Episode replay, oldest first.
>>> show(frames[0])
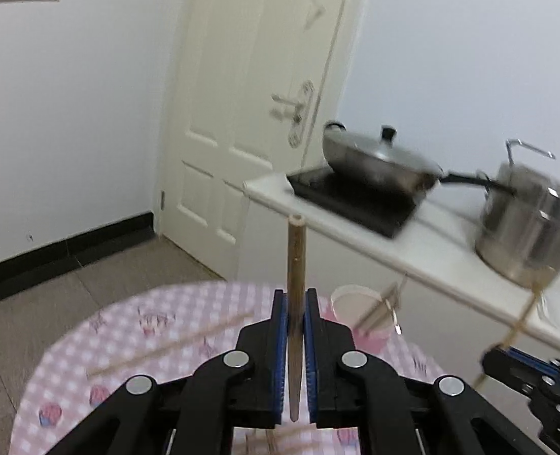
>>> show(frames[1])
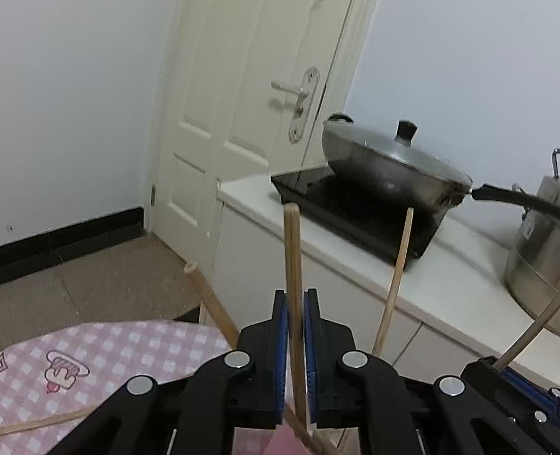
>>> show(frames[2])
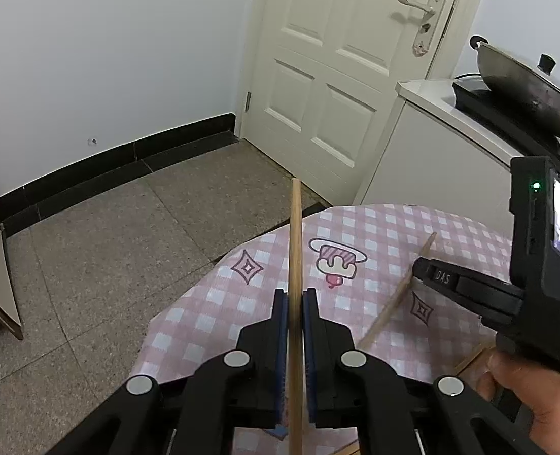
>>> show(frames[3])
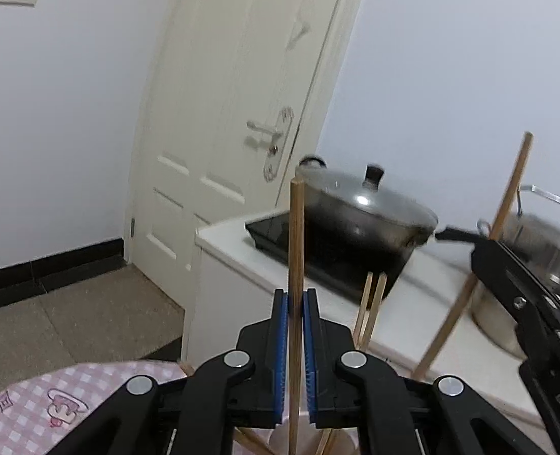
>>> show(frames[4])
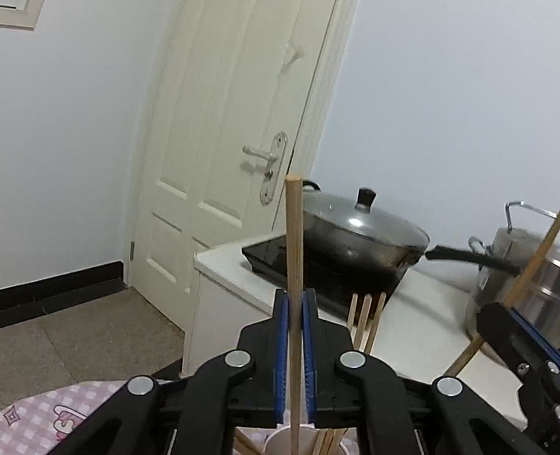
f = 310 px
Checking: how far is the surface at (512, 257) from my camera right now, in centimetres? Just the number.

45.5

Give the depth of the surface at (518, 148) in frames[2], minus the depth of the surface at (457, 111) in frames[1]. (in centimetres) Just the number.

-25.5

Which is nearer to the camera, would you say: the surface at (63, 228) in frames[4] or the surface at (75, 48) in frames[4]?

surface at (75, 48) in frames[4]

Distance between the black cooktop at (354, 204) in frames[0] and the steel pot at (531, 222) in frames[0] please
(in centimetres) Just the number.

39.2

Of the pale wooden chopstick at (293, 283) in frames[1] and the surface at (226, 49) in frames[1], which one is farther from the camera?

surface at (226, 49) in frames[1]

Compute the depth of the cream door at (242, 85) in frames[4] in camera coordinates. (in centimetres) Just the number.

108.1

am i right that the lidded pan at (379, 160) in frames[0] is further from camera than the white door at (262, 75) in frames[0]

no

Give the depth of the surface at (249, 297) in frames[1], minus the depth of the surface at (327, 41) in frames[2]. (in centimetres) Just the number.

-51.4

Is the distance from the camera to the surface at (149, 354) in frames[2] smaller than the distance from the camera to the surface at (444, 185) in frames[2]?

yes

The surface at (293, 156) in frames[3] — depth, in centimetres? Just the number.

99.1

